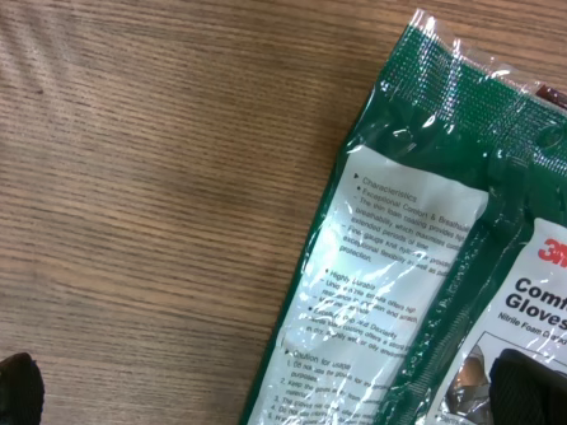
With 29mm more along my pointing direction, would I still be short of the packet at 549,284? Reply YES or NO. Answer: YES
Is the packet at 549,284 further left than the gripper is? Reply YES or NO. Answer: NO
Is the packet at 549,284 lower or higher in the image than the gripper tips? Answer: higher
